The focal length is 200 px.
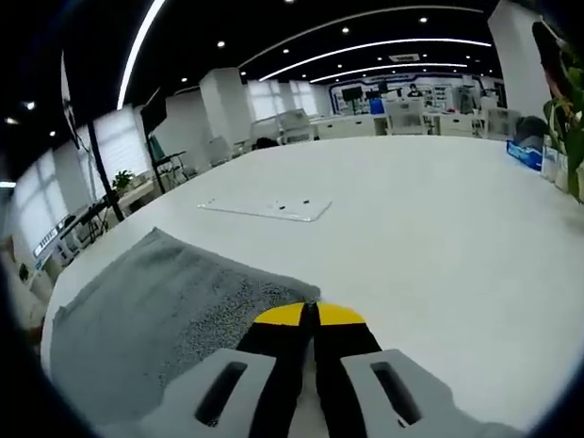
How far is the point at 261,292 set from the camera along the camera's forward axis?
0.142 m

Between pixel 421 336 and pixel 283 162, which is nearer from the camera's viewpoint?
pixel 421 336

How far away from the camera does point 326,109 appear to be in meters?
5.600

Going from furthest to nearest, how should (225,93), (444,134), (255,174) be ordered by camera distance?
(225,93) → (444,134) → (255,174)

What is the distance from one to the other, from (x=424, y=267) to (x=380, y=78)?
7.059 metres

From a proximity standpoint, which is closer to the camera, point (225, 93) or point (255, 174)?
point (255, 174)

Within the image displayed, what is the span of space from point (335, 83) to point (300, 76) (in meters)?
1.206

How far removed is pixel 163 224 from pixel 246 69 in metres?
5.600

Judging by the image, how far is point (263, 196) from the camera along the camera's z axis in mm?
353

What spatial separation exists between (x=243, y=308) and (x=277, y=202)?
0.196 meters

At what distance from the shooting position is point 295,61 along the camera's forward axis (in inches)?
162.73

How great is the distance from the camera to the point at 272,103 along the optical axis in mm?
5214

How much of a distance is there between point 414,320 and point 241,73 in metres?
6.012

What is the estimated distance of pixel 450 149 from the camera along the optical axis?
368mm

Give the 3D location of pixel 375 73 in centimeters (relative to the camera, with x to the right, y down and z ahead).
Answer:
(260.2, -471.0, 474.2)

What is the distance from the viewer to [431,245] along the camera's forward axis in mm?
144

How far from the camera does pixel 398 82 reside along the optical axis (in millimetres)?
4618

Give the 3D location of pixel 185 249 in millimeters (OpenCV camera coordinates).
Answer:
(-146, 41, 242)

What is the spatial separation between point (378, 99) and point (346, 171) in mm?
3106

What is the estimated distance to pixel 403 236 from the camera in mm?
166

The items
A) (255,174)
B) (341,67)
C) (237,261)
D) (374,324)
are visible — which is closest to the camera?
(374,324)

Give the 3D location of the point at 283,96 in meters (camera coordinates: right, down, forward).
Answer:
(-0.332, -3.817, 5.409)

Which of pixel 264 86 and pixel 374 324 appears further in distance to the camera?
pixel 264 86
